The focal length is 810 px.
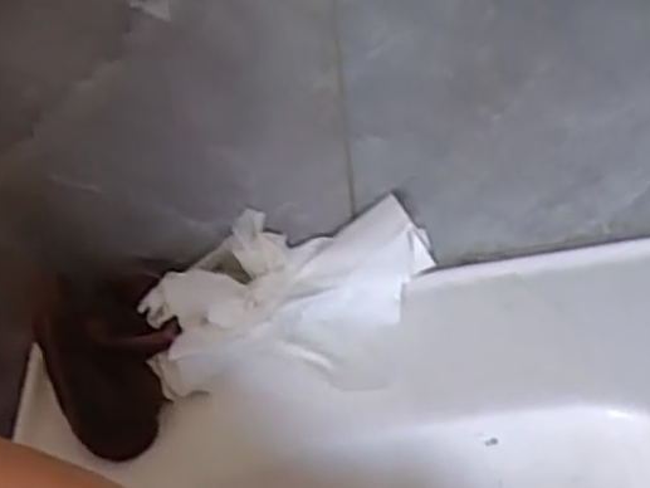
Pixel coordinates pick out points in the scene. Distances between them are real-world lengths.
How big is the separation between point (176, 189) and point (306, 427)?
0.152 metres

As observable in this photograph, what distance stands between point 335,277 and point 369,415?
78 millimetres

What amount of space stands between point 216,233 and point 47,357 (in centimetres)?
11.7

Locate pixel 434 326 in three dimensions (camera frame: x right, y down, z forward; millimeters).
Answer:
(67, 50, 493)

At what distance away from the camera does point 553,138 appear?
474 millimetres

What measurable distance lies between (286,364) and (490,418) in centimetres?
11.8

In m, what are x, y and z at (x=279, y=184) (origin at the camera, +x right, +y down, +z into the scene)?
(-0.026, -0.035, 0.473)

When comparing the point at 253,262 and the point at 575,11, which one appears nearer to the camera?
the point at 575,11

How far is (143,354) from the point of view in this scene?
1.475 feet

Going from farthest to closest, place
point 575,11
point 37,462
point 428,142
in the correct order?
1. point 428,142
2. point 575,11
3. point 37,462

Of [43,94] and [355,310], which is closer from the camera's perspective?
[43,94]

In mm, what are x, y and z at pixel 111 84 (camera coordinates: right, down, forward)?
(-109, -81, 419)

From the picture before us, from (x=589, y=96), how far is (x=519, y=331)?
143 mm

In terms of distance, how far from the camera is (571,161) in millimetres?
486

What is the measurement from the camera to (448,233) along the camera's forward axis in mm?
509

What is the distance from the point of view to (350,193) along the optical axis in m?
0.480

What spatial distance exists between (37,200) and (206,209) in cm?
9.3

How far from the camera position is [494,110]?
0.455 metres

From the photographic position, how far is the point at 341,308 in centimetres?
49.6

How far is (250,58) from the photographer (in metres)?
0.429

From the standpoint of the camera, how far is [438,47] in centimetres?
42.2

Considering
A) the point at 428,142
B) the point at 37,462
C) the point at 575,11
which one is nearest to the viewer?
the point at 37,462

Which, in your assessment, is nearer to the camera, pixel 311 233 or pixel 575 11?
pixel 575 11
